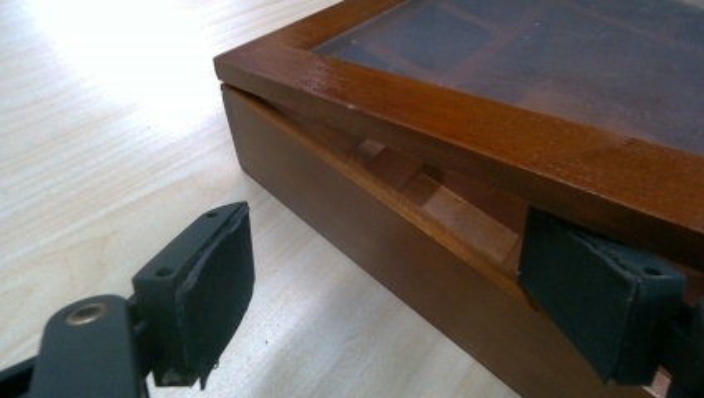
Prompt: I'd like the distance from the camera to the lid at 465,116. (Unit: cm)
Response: 8.5 cm.

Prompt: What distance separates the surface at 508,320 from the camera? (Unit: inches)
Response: Maybe 4.1 in.

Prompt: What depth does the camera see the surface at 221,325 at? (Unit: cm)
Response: Roughly 7.6 cm from the viewpoint.

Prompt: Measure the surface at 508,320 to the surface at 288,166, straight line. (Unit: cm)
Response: Close to 9.7 cm.

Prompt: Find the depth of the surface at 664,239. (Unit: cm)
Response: Close to 6.1 cm.

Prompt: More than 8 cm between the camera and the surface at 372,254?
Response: Yes.

